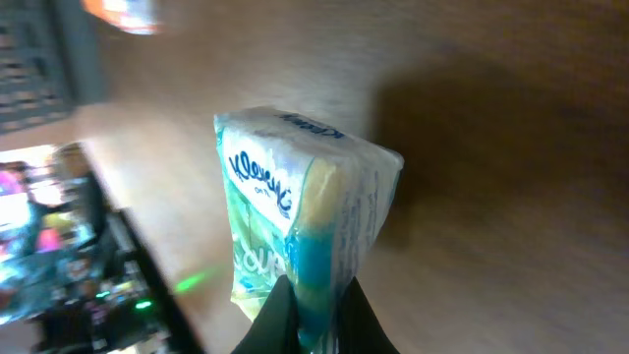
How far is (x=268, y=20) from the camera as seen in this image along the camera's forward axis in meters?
0.136

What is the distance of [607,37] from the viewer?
0.062m

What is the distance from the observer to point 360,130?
0.115 meters

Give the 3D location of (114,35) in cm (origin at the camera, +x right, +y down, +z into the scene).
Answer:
(-19.9, -14.1, 31.9)

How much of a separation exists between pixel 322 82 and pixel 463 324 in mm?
98

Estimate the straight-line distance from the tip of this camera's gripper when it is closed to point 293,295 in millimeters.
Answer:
15

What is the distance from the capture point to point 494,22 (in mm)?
75

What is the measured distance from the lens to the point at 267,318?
0.068 metres

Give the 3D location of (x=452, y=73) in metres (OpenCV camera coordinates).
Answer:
(0.038, -0.028, 0.085)

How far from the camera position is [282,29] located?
0.131m

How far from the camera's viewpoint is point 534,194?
0.079m

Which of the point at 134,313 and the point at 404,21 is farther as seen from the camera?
the point at 134,313

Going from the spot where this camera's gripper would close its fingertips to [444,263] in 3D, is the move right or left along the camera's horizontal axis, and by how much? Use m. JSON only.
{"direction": "right", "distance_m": 0.043}

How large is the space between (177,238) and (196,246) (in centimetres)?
6.0

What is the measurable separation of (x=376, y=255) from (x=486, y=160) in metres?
0.058

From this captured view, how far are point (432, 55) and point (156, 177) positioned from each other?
32.8 centimetres

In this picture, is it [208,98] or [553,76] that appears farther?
[208,98]

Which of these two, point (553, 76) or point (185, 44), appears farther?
point (185, 44)

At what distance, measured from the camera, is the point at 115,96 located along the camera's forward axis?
1.270 ft

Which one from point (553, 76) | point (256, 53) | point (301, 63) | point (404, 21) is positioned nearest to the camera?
point (553, 76)

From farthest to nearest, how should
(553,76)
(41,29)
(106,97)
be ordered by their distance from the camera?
(106,97) → (41,29) → (553,76)

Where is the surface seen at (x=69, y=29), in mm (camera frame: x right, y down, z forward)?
(-252, -153, 329)

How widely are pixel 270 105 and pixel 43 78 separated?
0.336 m

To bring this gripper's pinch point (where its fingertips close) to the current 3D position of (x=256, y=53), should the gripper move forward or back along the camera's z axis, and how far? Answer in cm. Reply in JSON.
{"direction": "forward", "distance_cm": 5.5}

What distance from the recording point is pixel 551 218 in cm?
7.7

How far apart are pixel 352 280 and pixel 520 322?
51 millimetres

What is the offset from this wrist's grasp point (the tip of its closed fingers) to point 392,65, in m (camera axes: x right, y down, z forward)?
(0.025, -0.069, 0.003)
